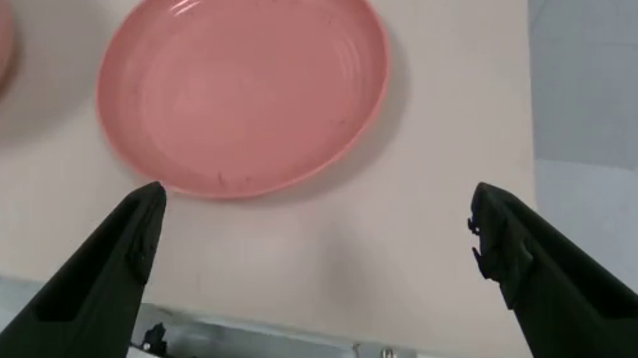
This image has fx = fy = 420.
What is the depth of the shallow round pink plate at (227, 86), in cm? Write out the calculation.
Actual size ~ 16.7 cm
Edges: (99, 86), (385, 86)
Apparent size = 385 - 99 = 286 px
Depth = focal length * actual size / apparent size = 420 * 16.7 / 286 = 24.5 cm
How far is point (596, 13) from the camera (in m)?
0.672
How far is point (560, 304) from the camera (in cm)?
8.3
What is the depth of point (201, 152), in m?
0.237
